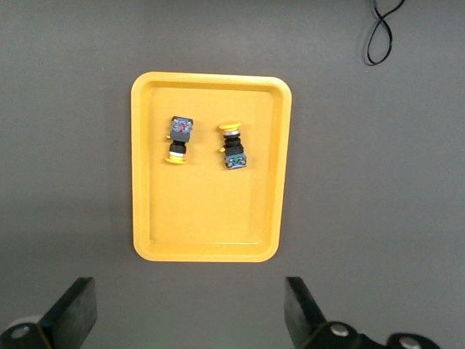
Would a 20 centimeters slot accommodate the yellow tray widthwise? Answer: no
